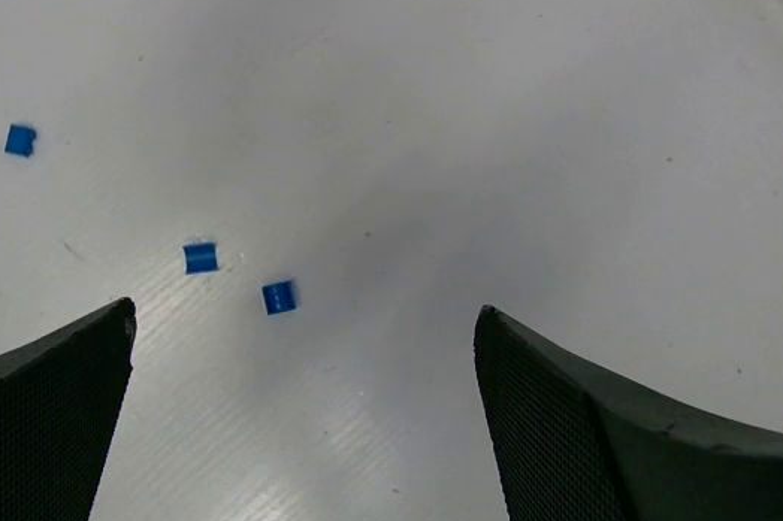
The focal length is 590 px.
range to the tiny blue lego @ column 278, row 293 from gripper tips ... 168mm
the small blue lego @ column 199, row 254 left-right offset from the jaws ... 63mm to the left
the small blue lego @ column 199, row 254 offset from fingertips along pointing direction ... 114mm
